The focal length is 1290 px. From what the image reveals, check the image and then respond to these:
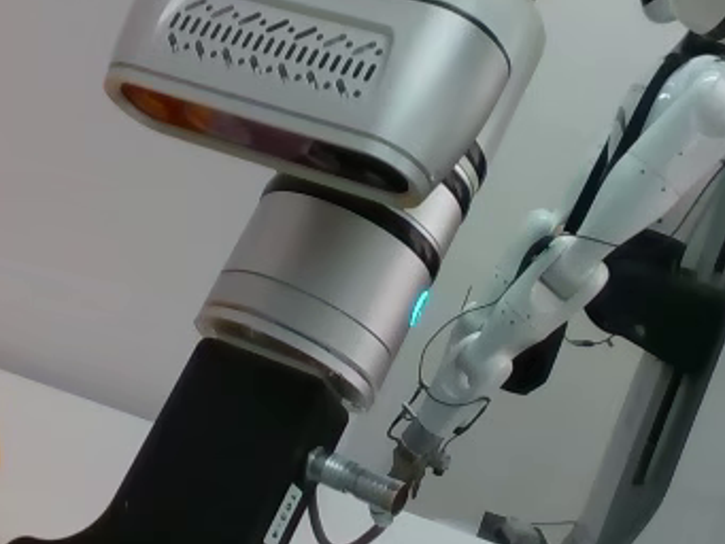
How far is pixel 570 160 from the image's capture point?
248.9 centimetres

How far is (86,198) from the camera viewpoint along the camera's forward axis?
0.807m

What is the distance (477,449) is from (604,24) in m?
0.862

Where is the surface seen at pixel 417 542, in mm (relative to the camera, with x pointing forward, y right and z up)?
(730, 31, -153)

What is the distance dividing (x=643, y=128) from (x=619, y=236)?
0.184 metres

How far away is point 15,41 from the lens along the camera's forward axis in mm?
798

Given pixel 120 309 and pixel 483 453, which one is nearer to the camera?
pixel 120 309

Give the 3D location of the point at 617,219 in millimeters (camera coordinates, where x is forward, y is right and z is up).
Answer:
(1869, 369, 75)

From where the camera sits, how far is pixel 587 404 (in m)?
2.530

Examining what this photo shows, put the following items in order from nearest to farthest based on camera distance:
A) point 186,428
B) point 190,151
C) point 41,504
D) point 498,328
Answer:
point 186,428 < point 41,504 < point 190,151 < point 498,328

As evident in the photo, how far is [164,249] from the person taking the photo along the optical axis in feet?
2.649

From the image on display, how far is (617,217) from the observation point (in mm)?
1868

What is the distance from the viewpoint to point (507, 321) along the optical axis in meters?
1.903

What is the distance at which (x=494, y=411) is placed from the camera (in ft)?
8.389

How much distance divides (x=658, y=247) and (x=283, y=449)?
1687 mm

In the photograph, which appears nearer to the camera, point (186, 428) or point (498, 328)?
point (186, 428)

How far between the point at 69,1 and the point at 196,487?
494 millimetres

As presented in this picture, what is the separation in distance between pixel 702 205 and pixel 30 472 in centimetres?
158.9

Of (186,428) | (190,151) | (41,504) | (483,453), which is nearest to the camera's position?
(186,428)

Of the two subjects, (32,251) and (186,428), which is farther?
(32,251)

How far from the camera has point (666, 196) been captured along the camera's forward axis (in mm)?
1854

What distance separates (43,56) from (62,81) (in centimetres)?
1.9

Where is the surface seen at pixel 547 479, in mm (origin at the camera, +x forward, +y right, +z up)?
(2558, 365, -410)
